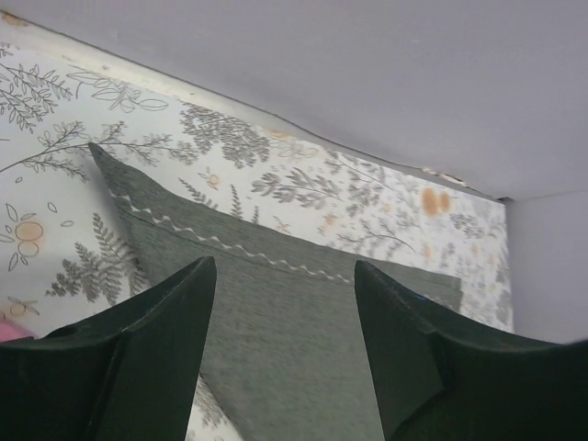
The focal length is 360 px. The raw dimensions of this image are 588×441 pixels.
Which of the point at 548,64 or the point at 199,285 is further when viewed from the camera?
the point at 548,64

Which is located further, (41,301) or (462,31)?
(462,31)

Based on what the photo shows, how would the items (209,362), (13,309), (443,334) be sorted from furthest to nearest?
(209,362), (13,309), (443,334)

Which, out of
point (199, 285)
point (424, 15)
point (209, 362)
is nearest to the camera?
point (199, 285)

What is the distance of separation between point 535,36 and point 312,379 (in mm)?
307

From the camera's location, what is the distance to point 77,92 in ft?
0.742

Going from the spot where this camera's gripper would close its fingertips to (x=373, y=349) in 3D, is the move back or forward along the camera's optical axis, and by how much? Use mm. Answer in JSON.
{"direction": "back", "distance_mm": 31}

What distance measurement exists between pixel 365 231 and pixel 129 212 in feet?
0.810

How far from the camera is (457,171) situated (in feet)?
1.691

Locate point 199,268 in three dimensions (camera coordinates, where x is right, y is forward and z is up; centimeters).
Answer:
(-3.1, 12.8, -1.6)

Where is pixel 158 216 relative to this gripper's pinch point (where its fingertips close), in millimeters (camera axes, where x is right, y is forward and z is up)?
(-84, 89, 23)

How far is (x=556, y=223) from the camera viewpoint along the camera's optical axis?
621 millimetres

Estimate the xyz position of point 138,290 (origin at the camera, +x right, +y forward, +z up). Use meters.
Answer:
(-0.098, 0.237, -0.044)

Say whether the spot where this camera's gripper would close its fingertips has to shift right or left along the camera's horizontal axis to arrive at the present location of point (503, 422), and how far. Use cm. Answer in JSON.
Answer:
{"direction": "right", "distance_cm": 3.4}

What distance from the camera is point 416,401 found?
0.258 feet

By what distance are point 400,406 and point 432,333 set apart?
0.028m

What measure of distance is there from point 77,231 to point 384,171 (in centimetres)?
32.3

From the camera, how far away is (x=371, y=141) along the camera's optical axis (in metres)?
0.399

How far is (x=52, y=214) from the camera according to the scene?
0.692 ft

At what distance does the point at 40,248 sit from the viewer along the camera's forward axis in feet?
0.674

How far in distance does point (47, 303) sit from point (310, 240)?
0.210 m

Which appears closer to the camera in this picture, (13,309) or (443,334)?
(443,334)

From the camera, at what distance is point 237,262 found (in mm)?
284

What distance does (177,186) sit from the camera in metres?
0.261

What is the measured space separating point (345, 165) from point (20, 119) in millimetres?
278

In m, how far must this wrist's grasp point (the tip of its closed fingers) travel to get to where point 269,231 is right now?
0.159

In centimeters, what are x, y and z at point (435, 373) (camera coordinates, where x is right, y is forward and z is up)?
(2.9, 6.9, -2.9)
